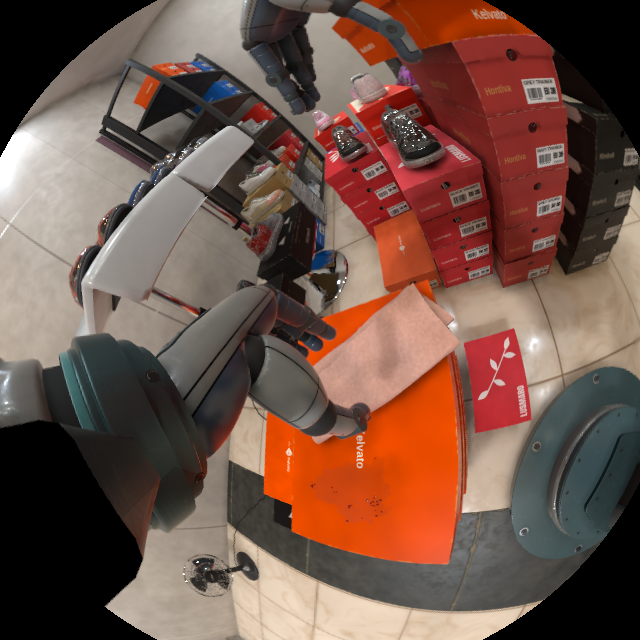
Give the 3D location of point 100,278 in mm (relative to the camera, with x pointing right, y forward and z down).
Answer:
(-321, 195, -61)

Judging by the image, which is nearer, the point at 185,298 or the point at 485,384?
the point at 485,384

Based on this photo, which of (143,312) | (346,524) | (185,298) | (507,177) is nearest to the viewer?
(346,524)

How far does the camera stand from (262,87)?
108.7 cm

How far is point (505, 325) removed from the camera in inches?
18.68

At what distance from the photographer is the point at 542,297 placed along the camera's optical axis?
40.5 cm

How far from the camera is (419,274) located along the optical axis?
619 millimetres

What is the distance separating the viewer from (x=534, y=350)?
1.274 feet

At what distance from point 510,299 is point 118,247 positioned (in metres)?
0.95

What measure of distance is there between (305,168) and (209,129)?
92.8cm

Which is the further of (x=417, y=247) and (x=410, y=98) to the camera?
(x=417, y=247)

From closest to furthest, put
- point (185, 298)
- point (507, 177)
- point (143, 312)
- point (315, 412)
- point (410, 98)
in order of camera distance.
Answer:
1. point (315, 412)
2. point (507, 177)
3. point (410, 98)
4. point (143, 312)
5. point (185, 298)

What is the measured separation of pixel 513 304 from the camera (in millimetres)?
472

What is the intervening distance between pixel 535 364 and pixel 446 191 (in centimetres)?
51.2

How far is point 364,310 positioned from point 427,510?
238mm

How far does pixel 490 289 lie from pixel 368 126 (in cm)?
64.0

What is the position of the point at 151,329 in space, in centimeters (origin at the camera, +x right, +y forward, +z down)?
(-87.9, 89.0, 5.0)

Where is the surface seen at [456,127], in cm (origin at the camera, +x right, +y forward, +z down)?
(30.5, 27.5, -43.0)

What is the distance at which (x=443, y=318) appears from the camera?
0.19m

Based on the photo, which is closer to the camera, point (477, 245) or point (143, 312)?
point (477, 245)

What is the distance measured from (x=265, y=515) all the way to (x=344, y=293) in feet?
3.71

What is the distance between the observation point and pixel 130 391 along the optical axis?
32 millimetres

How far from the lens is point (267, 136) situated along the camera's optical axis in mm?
1589
